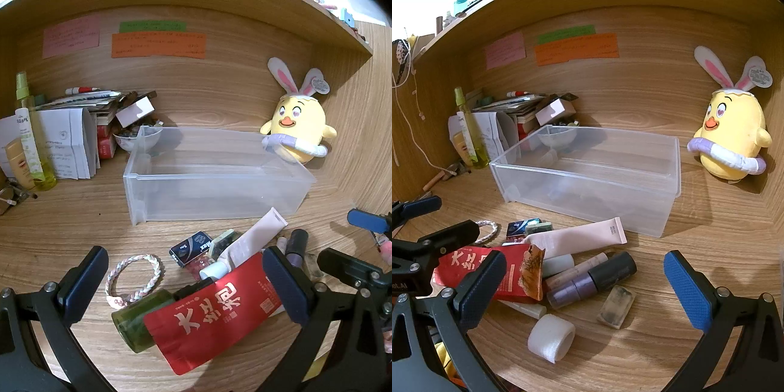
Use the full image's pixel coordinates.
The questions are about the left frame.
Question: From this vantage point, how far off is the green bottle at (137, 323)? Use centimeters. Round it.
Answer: Looks like 11 centimeters.

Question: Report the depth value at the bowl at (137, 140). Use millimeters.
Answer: Roughly 254 millimeters from the viewpoint.

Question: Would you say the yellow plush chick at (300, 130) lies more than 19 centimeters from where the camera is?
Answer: Yes.

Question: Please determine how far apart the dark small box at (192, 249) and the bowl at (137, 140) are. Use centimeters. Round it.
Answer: Roughly 17 centimeters in a straight line.

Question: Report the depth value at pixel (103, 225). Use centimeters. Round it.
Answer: 22 centimeters, roughly.

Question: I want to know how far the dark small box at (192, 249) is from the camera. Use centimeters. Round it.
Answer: Roughly 21 centimeters from the viewpoint.

